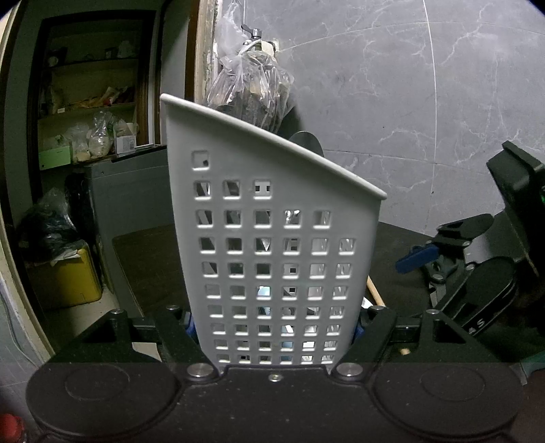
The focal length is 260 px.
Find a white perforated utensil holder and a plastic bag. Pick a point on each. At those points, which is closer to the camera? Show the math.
White perforated utensil holder: pixel (277, 228), depth ≈ 8.8 cm
Plastic bag: pixel (57, 232), depth ≈ 107.6 cm
Depths: 8.8 < 107.6
Answer: white perforated utensil holder
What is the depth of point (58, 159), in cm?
119.2
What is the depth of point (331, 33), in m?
0.470
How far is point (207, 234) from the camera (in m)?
0.089
